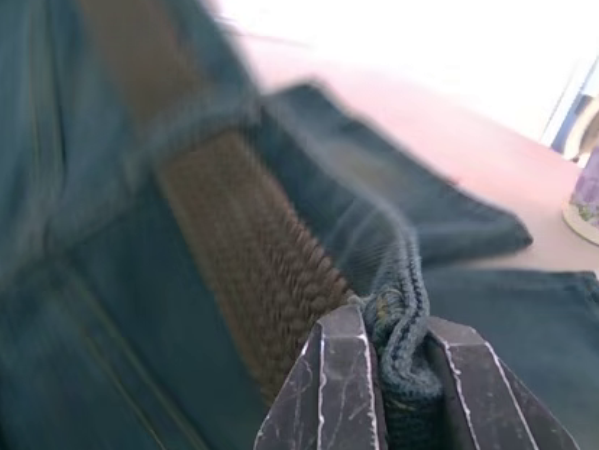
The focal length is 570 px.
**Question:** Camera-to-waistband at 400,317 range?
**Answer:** It's about 0.084 m away.

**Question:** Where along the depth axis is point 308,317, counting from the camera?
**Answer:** Roughly 0.113 m.

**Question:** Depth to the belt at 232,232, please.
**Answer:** Roughly 0.136 m.

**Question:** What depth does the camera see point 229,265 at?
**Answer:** It's 0.133 m away.

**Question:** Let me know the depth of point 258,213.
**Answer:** Its depth is about 0.135 m.

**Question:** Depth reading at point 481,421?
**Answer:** Depth: 0.062 m.

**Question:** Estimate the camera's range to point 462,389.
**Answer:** It's roughly 0.067 m from the lens.

